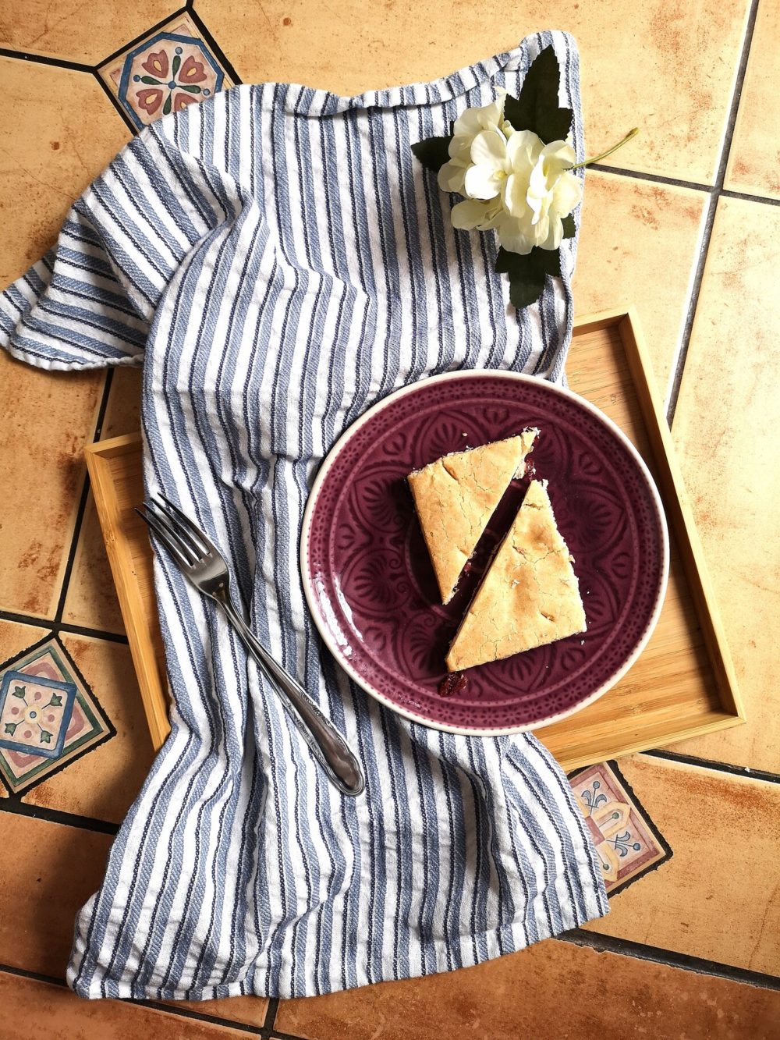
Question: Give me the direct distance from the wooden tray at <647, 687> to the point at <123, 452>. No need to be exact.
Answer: 324 millimeters

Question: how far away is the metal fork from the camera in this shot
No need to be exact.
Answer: 633 millimeters

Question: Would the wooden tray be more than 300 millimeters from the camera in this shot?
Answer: Yep

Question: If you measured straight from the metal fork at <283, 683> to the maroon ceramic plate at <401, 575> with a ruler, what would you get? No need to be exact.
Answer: 86 millimeters

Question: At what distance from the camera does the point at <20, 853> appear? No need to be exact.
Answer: 690 millimeters

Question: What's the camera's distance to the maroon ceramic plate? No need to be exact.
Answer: 641 millimeters

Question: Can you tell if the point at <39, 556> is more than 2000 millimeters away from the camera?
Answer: Nope

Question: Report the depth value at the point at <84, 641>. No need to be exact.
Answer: 691 millimeters

